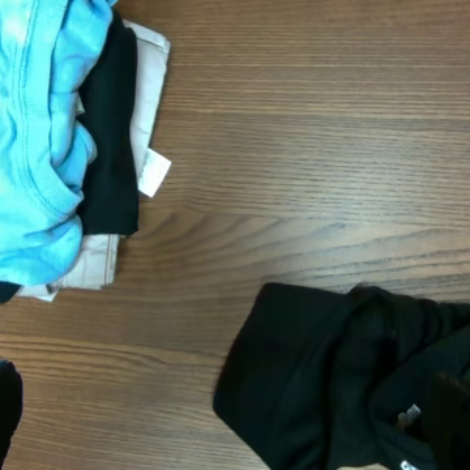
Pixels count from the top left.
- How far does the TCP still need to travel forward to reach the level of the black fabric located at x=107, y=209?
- Roughly 22.5 cm
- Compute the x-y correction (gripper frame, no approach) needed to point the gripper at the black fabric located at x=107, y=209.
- 8.9 cm to the left and 5.0 cm down
